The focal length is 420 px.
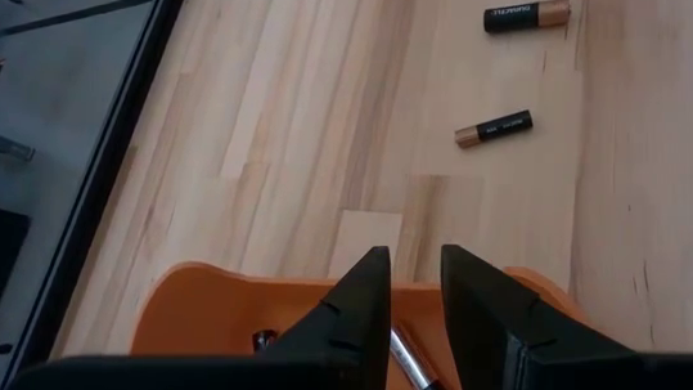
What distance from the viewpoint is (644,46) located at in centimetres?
21.2

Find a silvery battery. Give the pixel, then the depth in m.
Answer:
(415, 373), 0.198 m

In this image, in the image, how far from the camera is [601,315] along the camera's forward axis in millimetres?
184

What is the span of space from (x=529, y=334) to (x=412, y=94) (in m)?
0.23

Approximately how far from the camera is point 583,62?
0.23 m

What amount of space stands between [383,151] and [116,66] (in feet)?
7.82

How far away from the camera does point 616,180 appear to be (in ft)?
0.65

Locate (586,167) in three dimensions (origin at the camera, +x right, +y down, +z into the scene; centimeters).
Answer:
(12.4, -1.4, 20.7)

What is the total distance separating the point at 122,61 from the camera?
221.0cm

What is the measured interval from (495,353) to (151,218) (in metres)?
0.35

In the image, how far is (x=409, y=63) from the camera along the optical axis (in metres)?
0.28

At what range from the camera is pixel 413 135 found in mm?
263

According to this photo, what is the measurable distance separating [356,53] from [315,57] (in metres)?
0.04

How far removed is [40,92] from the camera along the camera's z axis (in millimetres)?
2532

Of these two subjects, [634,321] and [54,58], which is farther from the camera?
[54,58]

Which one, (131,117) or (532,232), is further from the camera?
(131,117)

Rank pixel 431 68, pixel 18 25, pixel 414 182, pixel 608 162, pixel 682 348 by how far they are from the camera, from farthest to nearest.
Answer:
pixel 18 25
pixel 431 68
pixel 414 182
pixel 608 162
pixel 682 348

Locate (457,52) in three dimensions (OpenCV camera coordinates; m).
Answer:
(0.072, -0.093, 0.267)
